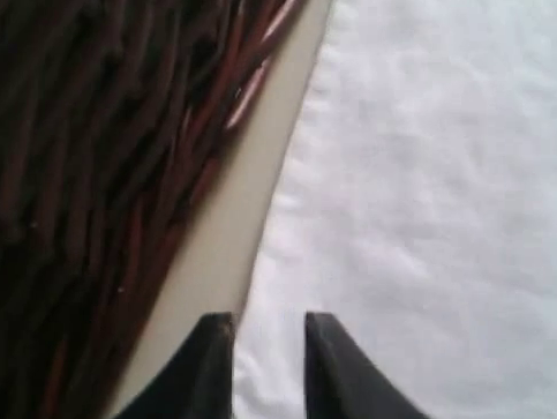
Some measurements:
**Question:** What's the distance from my viewpoint to point column 278, row 281? Measure in metres. Digits only.
**Answer:** 0.178

**Question:** If I'm looking through this camera, how far away is point column 386, row 172? Measure in metres. Digits only.
**Answer:** 0.188

**Question:** Of point column 461, row 296 and point column 273, row 159, which lies nearer to the camera?
**Answer:** point column 461, row 296

**Question:** please estimate depth for point column 281, row 137
Measure in metres. Digits only.
**Answer:** 0.199

**Question:** Distance from point column 273, row 159 to point column 461, row 296? Measure in metres. Digits only.
**Answer:** 0.075

**Question:** between point column 396, row 45 and point column 413, row 227 which is further from camera
**Answer:** point column 396, row 45

